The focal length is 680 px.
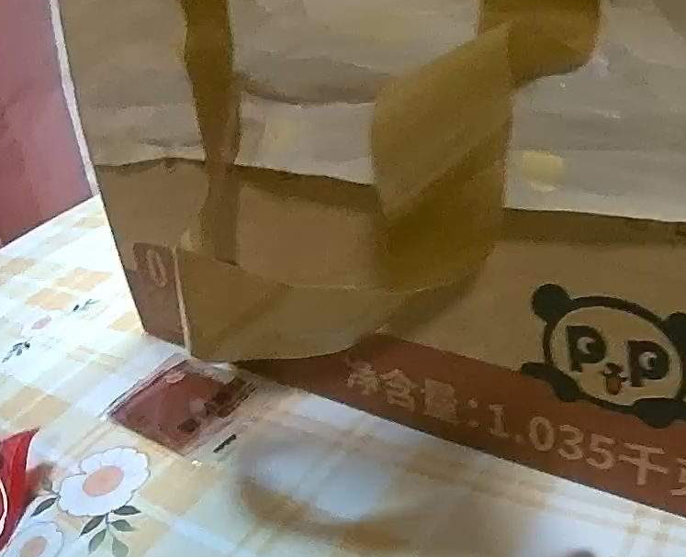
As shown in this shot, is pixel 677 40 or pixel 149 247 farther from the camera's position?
pixel 149 247

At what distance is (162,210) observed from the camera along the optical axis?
0.894 ft

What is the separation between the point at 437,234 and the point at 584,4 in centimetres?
6.9

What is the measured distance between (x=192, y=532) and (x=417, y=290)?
0.347 ft

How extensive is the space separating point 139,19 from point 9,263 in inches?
13.71

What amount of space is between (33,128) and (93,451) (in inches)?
18.17

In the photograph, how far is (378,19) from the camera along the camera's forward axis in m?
0.163

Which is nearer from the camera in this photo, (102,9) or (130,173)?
(102,9)

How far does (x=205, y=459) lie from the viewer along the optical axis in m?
0.239

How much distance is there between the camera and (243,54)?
0.199 metres

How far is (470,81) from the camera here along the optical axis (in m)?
0.127

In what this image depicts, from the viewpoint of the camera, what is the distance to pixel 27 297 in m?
0.430

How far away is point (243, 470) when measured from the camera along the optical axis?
0.754ft

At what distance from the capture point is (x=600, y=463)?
17.9 cm

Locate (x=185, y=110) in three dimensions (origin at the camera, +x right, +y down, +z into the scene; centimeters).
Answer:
(-5.6, -6.0, 23.2)

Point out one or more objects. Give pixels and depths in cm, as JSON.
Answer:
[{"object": "box", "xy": [493, 260], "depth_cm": 17.5}]

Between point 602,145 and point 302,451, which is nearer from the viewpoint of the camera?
point 602,145

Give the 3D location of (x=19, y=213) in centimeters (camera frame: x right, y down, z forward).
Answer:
(-31.8, -7.5, 61.7)
